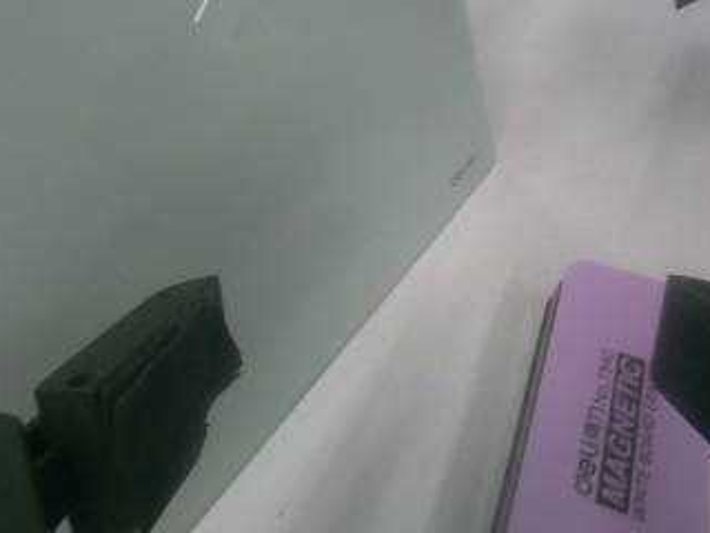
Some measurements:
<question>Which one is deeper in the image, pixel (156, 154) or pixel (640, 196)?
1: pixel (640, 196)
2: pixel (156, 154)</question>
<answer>1</answer>
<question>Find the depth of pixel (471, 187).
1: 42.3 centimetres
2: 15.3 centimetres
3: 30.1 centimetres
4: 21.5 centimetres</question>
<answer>4</answer>
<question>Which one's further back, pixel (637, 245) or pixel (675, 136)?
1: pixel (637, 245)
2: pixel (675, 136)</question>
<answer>2</answer>
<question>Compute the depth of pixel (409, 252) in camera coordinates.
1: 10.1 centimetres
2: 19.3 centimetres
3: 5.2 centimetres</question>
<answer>2</answer>
